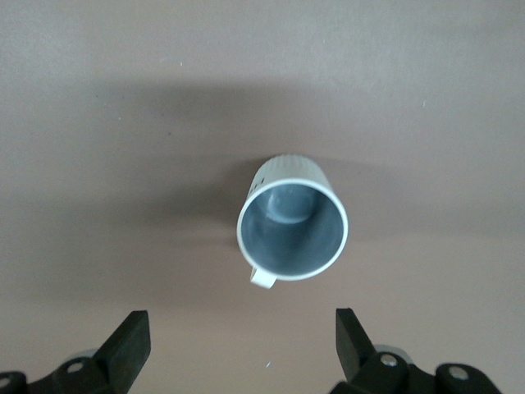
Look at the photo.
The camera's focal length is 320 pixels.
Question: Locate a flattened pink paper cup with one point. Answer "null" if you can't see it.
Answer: null

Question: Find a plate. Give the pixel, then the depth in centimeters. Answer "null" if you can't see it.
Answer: null

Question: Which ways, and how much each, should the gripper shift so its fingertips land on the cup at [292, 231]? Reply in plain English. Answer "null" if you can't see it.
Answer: 4.1 centimetres right, 0.7 centimetres up and 16.5 centimetres forward, relative to the hand.

